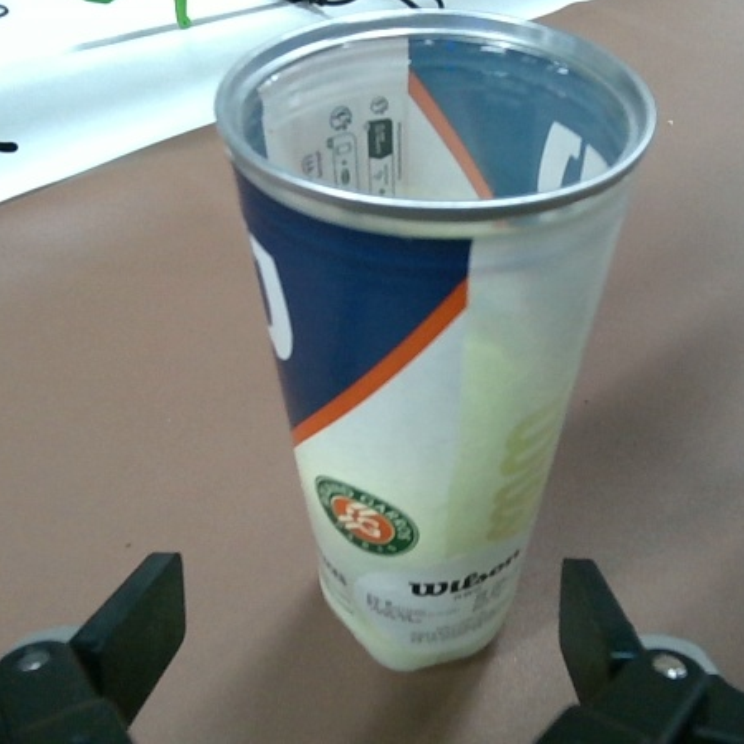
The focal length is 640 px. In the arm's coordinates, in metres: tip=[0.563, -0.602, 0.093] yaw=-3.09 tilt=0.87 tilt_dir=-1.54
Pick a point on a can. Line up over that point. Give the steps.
Can: pixel (432, 161)
Going straight down, the gripper lands at: (384, 711)
Offset right in the picture ~ 0.015 m
Offset up in the picture ~ 0.072 m
Picture right, in the arm's axes = (cos(yaw), sin(yaw)) = (cos(-3.09), sin(-3.09)) = (-0.999, -0.052)
Picture up, in the arm's axes = (-sin(yaw), cos(yaw)) = (0.052, -0.999)
Move = offset right * picture right + offset up * picture up = 0.015 * (-0.999, -0.052) + 0.072 * (0.052, -0.999) = (-0.011, -0.073) m
Goal = tip + move = (0.563, -0.602) + (-0.011, -0.073) = (0.552, -0.675) m
Distance to move = sqrt((-0.011)**2 + (-0.073)**2) = 0.074 m
Lined up before the move (within 0.02 m)? 0.074 >= 0.02, so no
